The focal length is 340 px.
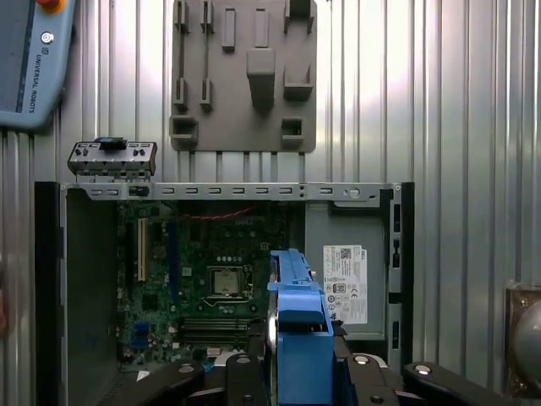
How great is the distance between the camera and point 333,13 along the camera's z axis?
0.484 m

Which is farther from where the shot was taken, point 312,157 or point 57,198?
point 312,157

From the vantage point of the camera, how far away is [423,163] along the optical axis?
0.482m

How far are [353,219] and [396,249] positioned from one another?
0.159 feet

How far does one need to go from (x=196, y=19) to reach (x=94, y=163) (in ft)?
0.865

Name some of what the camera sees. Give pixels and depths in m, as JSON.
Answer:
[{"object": "green motherboard", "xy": [212, 280], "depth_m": 0.465}]

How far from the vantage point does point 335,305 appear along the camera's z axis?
326mm

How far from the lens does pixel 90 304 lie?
0.378 m

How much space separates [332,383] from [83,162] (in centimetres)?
33.8

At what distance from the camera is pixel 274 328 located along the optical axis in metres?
0.132

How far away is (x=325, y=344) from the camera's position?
0.125m

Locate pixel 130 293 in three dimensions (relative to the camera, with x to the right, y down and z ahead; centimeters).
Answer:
(-19.6, 12.2, 46.7)

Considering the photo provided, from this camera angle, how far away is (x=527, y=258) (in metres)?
0.481

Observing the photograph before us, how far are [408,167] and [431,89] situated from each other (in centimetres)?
11.9

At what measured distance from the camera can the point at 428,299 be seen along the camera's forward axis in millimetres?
482

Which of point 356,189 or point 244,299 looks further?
point 244,299

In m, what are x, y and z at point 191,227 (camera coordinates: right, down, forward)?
(-0.110, 0.029, 0.468)

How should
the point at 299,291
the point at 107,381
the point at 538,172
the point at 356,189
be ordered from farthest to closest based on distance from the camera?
the point at 538,172 > the point at 107,381 > the point at 356,189 > the point at 299,291
